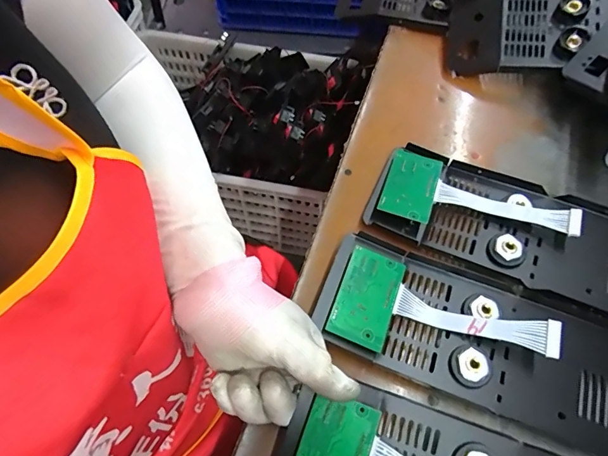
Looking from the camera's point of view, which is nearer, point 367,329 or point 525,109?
point 367,329

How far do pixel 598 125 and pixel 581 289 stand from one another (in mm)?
184

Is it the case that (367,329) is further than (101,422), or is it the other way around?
(367,329)

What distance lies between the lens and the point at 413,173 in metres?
0.39

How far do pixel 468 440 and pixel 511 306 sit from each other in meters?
0.12

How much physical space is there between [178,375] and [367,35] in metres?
1.26

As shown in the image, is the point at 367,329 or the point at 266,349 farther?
the point at 367,329

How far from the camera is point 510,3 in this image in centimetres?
47.0

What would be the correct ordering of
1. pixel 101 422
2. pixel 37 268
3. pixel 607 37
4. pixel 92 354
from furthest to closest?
pixel 607 37 > pixel 101 422 > pixel 92 354 > pixel 37 268

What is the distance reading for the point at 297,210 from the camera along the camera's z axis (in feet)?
3.26

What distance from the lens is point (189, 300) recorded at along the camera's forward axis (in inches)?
10.75

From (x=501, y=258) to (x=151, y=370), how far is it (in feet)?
0.94

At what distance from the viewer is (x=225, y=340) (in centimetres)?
26.6

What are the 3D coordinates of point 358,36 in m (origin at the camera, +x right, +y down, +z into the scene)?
(0.174, -0.609, 1.329)

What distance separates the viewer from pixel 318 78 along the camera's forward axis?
100.3 centimetres

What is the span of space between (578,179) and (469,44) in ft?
0.64

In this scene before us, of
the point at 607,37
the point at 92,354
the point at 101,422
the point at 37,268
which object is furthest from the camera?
the point at 607,37

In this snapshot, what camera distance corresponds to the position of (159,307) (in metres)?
0.25

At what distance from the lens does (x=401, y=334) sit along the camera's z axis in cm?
32.5

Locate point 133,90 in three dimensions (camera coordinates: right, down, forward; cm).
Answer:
(-12.2, -9.8, 29.8)

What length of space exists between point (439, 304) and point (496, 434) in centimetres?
9.8

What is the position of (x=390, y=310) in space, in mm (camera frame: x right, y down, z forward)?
(67, 64, 324)

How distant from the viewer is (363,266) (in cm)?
33.4
